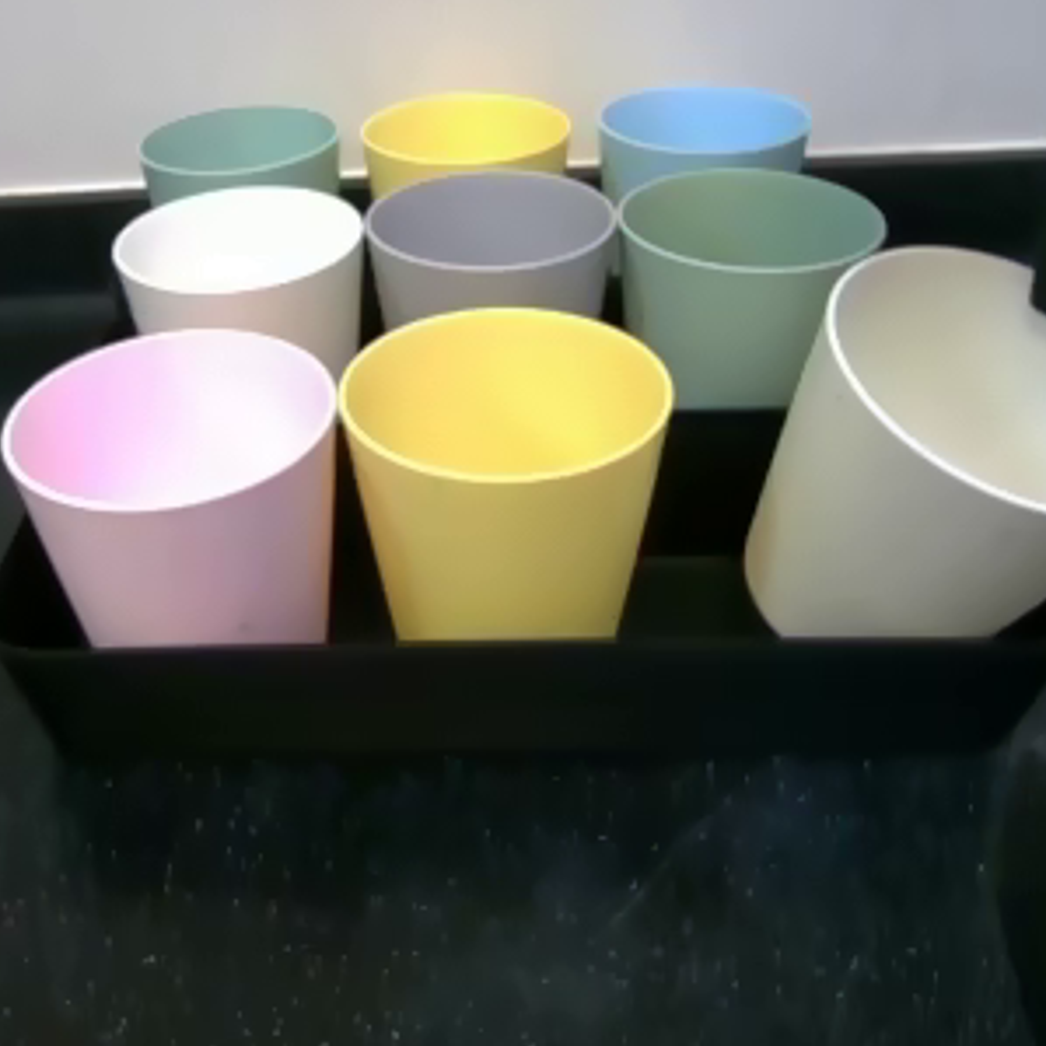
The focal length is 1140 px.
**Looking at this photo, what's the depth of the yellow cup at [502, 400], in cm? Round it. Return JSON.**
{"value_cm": 29}

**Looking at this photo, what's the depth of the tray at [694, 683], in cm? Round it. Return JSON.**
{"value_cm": 27}

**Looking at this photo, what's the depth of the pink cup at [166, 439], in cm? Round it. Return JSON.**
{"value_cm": 29}

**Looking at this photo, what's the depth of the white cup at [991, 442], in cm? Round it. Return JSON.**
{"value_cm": 26}

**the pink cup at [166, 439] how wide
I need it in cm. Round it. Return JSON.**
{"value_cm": 7}

